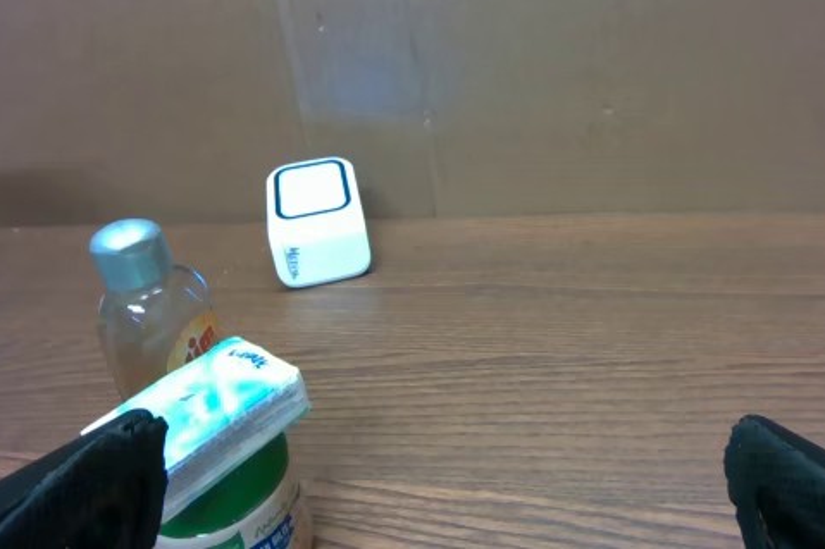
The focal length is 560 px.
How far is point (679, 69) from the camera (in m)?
0.543
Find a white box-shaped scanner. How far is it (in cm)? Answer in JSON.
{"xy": [317, 233], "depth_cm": 51.8}
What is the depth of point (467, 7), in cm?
55.8
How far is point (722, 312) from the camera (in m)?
0.430
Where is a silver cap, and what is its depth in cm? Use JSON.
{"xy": [130, 250], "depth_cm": 25.5}
